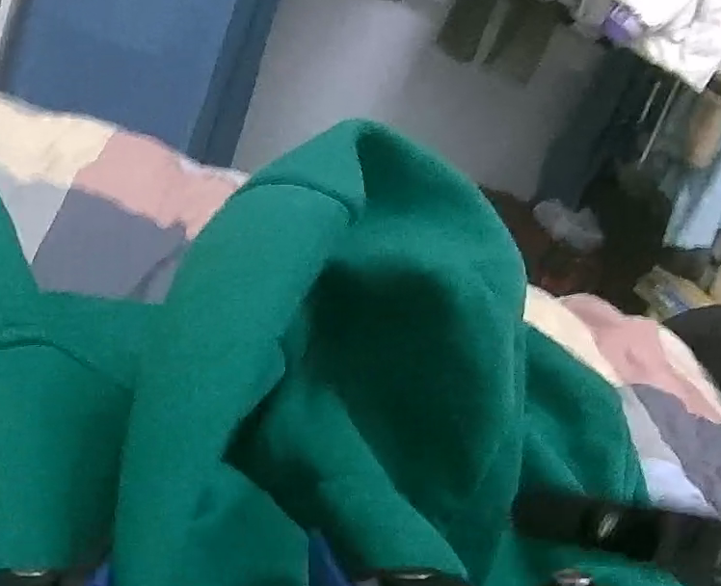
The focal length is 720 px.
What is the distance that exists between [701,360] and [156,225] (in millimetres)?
746

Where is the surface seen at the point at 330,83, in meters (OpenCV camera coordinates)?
(-0.083, -0.694, 2.354)

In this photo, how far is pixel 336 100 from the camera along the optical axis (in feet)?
7.814

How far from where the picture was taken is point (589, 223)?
2.341 meters

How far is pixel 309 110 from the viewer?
2377 millimetres

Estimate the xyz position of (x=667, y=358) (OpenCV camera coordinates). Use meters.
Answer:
(0.405, 0.074, 0.893)

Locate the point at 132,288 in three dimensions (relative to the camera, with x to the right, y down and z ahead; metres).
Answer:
(-0.159, -0.005, 0.495)

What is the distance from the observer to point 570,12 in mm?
1809

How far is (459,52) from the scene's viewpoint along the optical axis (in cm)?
217.3

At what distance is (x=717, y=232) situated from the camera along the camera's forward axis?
175.3 cm

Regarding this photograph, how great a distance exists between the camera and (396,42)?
7.646ft

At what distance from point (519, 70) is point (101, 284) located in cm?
174.5

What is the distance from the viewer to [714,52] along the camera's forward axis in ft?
4.508

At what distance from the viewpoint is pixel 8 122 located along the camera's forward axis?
0.647m
